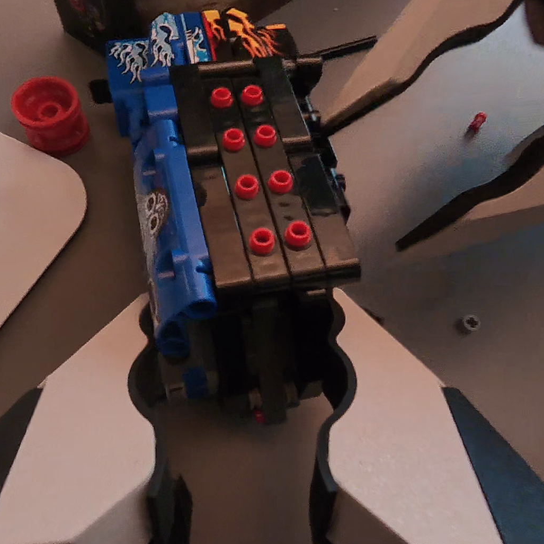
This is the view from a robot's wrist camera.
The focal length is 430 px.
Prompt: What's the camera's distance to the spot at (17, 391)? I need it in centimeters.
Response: approximately 15.7 cm

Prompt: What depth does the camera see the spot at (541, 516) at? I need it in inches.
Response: approximately 2.5 in

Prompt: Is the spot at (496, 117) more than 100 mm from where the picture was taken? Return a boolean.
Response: true

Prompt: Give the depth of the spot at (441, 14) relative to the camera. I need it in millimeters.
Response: approximately 125 mm

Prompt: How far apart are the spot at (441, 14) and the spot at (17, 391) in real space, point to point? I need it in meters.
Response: approximately 0.185 m

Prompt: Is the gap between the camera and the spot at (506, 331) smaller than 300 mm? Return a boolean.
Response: true

